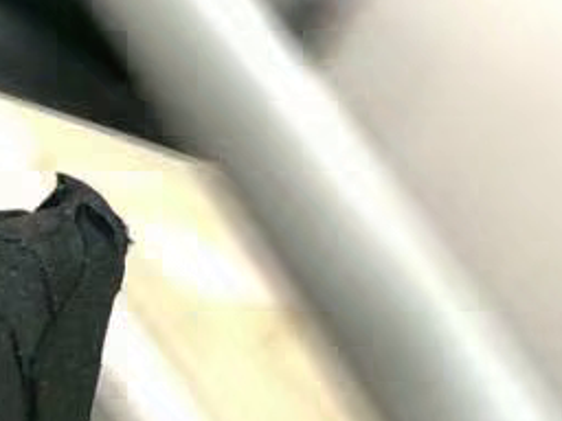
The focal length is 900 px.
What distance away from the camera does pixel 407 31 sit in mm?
838

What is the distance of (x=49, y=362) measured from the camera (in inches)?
3.23

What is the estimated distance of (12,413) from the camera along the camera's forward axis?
0.074 meters

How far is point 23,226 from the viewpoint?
91 millimetres
